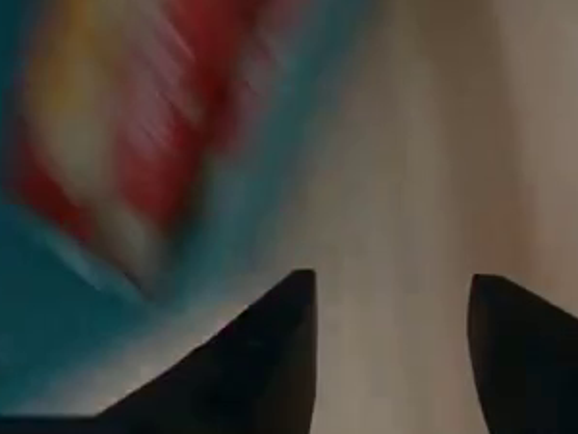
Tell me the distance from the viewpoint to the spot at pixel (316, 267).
Roughly 0.253 m from the viewpoint.
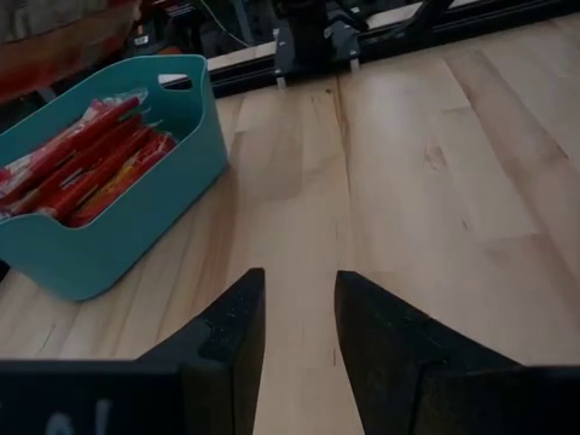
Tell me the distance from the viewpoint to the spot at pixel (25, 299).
Roughly 0.380 m from the viewpoint.
